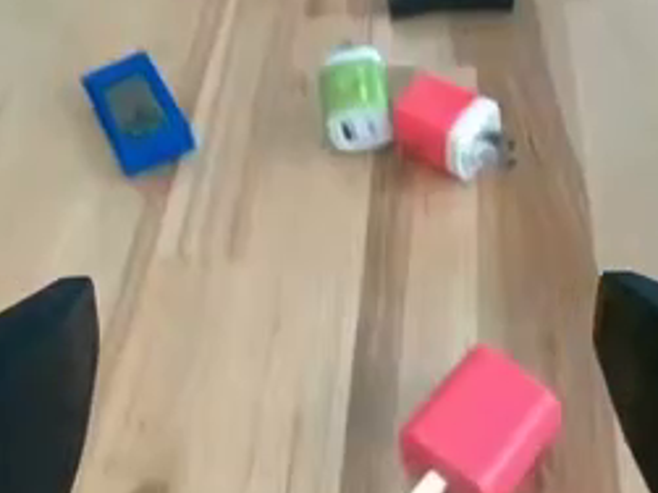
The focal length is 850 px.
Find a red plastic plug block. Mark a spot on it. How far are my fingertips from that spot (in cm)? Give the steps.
Where the fingertips would meet: pixel (366, 304), depth ~ 10.9 cm
Red plastic plug block: pixel (481, 433), depth ~ 24.7 cm
Ahead = object depth - fingertip depth = 24.7 - 10.9 = 13.8 cm
Right of the fingertips ~ 4.7 cm
Down from the fingertips ~ 6.1 cm
Total distance = sqrt(ahead**2 + right**2 + down**2) = sqrt(13.8**2 + 4.7**2 + 6.1**2) = 15.8 cm
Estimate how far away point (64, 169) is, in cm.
39.2
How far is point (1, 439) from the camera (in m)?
0.076
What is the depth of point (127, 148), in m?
0.376
